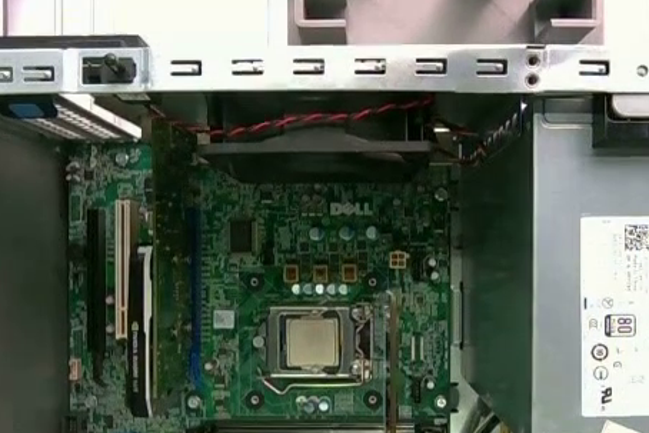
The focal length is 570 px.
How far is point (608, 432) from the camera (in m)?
0.219
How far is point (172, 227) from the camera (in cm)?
31.0
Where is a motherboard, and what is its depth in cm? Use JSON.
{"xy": [233, 320], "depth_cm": 35.9}
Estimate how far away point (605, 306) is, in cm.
21.9
